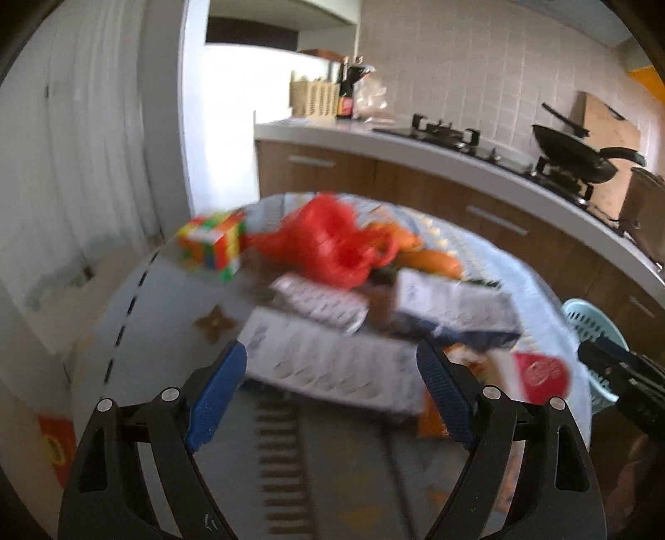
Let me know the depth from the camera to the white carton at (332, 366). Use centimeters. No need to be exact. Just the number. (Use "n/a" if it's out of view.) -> 16
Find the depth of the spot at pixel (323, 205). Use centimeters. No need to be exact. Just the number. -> 20
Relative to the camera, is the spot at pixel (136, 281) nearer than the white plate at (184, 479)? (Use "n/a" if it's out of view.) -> n/a
